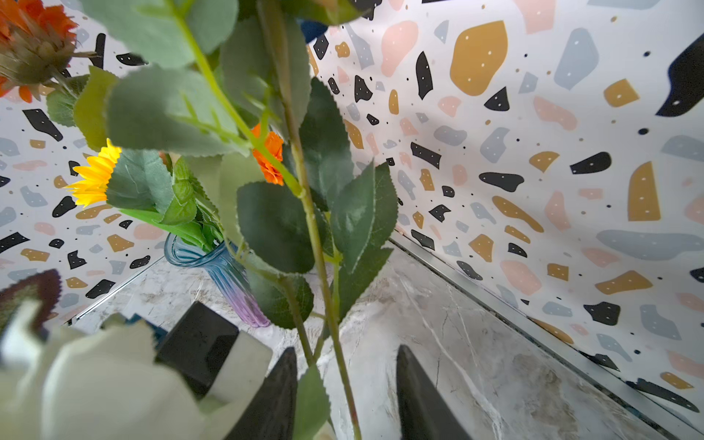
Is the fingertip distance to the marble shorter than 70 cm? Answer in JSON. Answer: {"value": true}
